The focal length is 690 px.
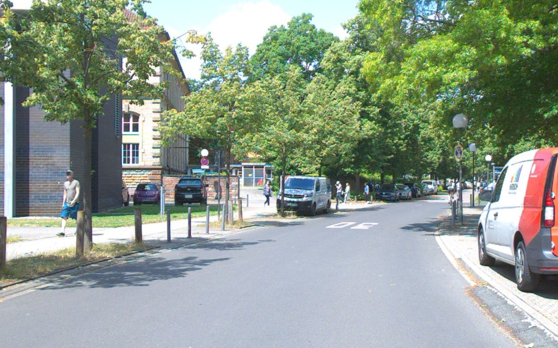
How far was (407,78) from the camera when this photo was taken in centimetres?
1880

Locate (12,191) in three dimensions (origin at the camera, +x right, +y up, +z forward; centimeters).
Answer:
(-1019, -63, 2675)

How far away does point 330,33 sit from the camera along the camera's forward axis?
2602 inches

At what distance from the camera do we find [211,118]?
24.2 meters

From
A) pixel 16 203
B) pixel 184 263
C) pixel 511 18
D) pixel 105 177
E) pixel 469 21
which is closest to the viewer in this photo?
pixel 184 263

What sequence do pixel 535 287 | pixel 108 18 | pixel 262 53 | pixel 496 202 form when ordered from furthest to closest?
pixel 262 53 > pixel 108 18 > pixel 496 202 > pixel 535 287

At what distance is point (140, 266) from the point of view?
12.7 metres

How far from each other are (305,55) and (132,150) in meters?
19.3

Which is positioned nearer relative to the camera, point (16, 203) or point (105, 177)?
point (16, 203)

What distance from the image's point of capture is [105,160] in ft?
116

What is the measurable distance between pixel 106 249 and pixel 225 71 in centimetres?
1036

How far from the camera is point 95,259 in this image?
1314 centimetres

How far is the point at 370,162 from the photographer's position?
5616cm

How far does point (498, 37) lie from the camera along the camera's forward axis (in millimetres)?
17830

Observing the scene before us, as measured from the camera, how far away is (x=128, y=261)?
13.6 m

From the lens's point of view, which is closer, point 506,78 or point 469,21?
point 469,21

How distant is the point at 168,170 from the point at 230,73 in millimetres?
37666

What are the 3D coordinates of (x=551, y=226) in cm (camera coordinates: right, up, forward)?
(325, -60, 813)

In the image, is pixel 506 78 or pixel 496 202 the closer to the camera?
pixel 496 202

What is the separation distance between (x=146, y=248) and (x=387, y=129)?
1724 inches

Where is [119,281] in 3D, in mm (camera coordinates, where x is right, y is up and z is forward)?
(-2437, -1570, 10644)

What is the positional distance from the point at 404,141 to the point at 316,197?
3110cm

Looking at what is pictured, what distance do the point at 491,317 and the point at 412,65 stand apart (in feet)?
40.1
